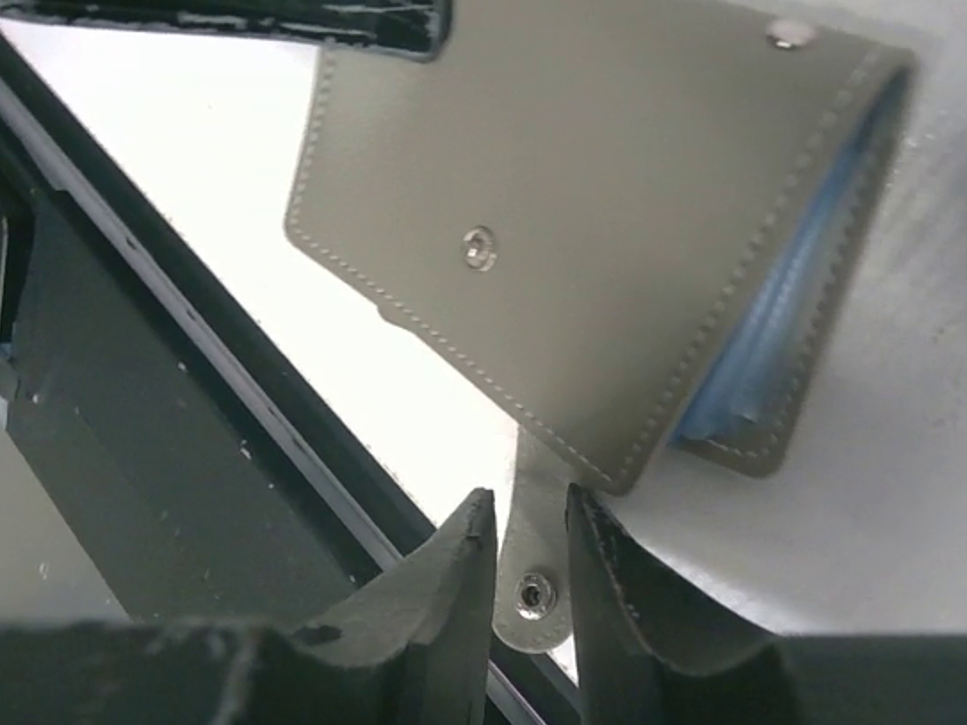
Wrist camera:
Work out how far the gripper fingertips are from the credit cards seen at (779, 325). Answer in a sentence.
=> I'd put it at 2.4 inches.
